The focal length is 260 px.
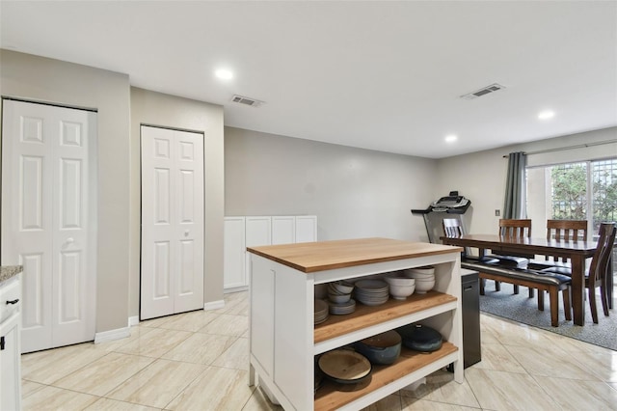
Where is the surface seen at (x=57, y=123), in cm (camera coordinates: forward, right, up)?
(221, -213, 70)

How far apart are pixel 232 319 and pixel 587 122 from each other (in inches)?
213

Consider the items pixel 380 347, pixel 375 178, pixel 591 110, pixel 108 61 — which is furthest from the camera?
pixel 375 178

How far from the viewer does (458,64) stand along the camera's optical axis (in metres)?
2.24

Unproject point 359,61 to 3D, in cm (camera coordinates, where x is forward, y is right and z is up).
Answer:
(221, 43, 123)

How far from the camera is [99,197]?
90.5 inches

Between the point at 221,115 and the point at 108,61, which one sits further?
the point at 221,115

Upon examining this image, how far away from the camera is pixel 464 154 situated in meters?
5.89

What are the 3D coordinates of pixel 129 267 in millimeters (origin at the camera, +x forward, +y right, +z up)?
(2576, -1769, -615)

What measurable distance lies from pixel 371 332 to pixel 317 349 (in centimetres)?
34

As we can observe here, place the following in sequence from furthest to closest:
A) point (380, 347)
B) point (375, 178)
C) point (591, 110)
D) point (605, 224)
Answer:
1. point (375, 178)
2. point (591, 110)
3. point (605, 224)
4. point (380, 347)

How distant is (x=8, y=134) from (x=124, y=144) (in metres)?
0.76

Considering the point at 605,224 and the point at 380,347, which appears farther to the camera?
the point at 605,224

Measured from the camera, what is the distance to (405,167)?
600cm

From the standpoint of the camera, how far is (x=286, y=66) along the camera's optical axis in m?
2.29

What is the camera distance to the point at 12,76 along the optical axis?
2049 mm

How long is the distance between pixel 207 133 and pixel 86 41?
1245 millimetres

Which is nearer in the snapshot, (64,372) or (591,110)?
(64,372)

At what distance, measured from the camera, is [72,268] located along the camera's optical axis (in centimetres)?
224

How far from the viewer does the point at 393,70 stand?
2365mm

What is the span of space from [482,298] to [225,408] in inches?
131

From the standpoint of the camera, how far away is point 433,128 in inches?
160

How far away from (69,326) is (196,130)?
2.16 m
